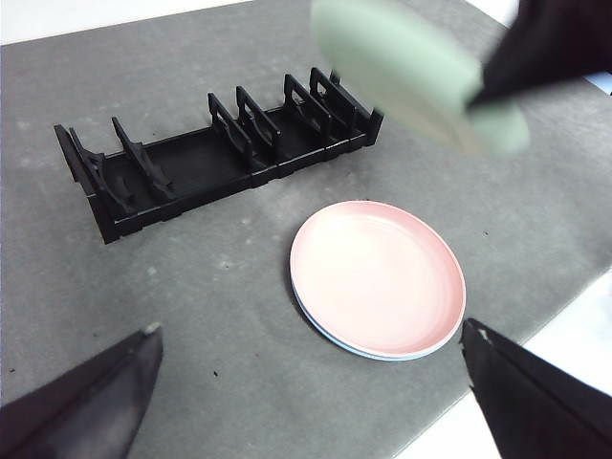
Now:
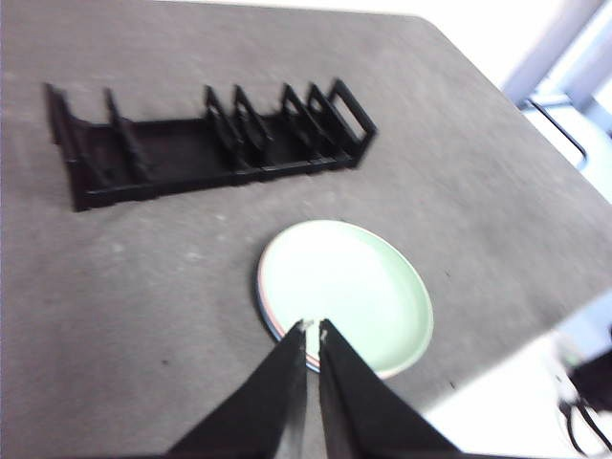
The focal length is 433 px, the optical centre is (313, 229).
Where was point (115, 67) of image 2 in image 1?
[118, 95]
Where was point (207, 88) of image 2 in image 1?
[210, 96]
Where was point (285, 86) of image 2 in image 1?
[287, 77]
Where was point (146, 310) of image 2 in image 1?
[189, 325]
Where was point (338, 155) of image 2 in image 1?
[351, 134]
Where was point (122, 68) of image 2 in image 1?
[126, 94]
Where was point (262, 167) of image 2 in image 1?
[277, 163]
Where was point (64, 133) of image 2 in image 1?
[81, 170]
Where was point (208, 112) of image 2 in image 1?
[216, 119]
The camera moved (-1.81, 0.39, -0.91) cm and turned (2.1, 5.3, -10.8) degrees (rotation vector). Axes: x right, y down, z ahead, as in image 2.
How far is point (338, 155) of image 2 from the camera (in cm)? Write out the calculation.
Match in image 1: (351, 134)
Lens distortion: small
With the camera's turn undone = (351, 134) rotated by (-2.1, -5.3, 10.8) degrees = (326, 156)
Parallax in x = 326 − 338 = -12 px
Pixels from centre = 326 − 313 = 13 px
Depth = (focal length × move right − pixels from centre × move ahead) ÷ parallax = (433 × (-1.81) − 13 × (-0.91)) ÷ (-12) = (-783.73 − (-11.83)) ÷ (-12) = -771.9 ÷ (-12) = 64.3 cm
